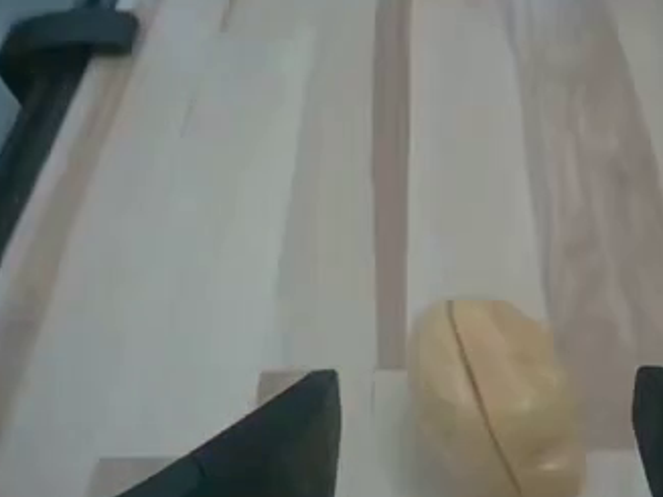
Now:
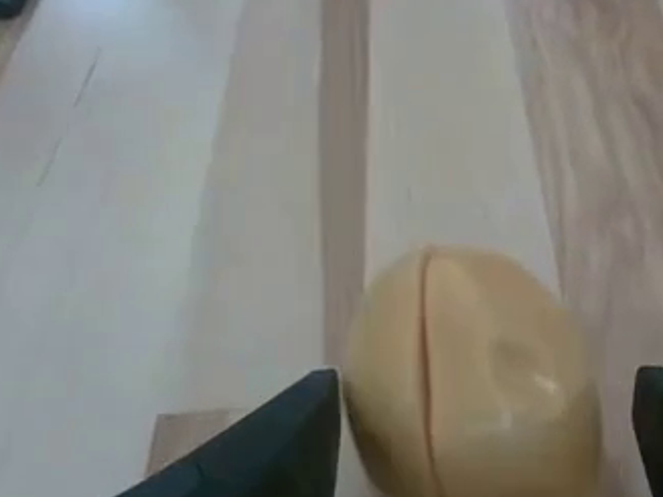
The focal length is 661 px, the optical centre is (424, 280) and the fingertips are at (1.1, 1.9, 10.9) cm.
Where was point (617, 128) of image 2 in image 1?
[594, 185]
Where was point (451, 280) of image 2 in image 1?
[476, 321]
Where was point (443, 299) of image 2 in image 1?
[472, 331]
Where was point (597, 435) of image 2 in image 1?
[578, 400]
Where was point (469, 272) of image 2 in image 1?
[488, 316]
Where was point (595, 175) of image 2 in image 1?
[575, 219]
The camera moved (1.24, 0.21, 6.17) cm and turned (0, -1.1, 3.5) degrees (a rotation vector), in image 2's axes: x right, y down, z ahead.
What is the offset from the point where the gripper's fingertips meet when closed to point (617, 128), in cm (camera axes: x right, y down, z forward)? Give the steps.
Match in image 1: (594, 185)
Lens distortion: small
Corrected for the turn = (594, 185) rotated by (0, 1.1, -3.5) degrees = (601, 174)
Parallax in y = 174 - 128 = 46 px
Pixels from centre = 174 - 280 = -106 px
Depth = (focal length * move down - pixels from centre * move ahead) / parallax = (661 * 0.21 - (-106) * 6.17) / 46 = (138.81 - (-654.02)) / 46 = 792.83 / 46 = 17.2 cm
Right of the camera = (x - centre x) * depth / focal length = (617 - 424) * 17.2 / 661 = 5.0 cm
Down from the camera = (y - centre y) * depth / focal length = (128 - 280) * 17.2 / 661 = -4.0 cm
Offset = (right, down, depth) - fingertips = (5.0, -4.0, 17.2) - (1.1, 1.9, 10.9) = (3.9, -5.9, 6.3) cm
If I closed now, would that point be between the fingertips? no
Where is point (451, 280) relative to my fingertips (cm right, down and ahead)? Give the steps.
Match in image 1: (476, 321)
Lens distortion: small
Corrected for the turn = (476, 321) rotated by (0, 1.1, -3.5) degrees = (491, 317)
Parallax in x = 491 - 451 = 40 px
Pixels from centre = 491 - 424 = 67 px
Depth = (focal length * move right - pixels from centre * move ahead) / parallax = (661 * 1.24 - 67 * 6.17) / 40 = (819.64 - 413.39) / 40 = 406.25 / 40 = 10.2 cm
Right of the camera = (x - centre x) * depth / focal length = (451 - 424) * 10.2 / 661 = 0.4 cm
Down from the camera = (y - centre y) * depth / focal length = (280 - 280) * 10.2 / 661 = 0.0 cm
Offset = (right, down, depth) - fingertips = (0.4, 0.0, 10.2) - (1.1, 1.9, 10.9) = (-0.7, -1.9, -0.7) cm
If I closed now, would that point be between the fingertips? no
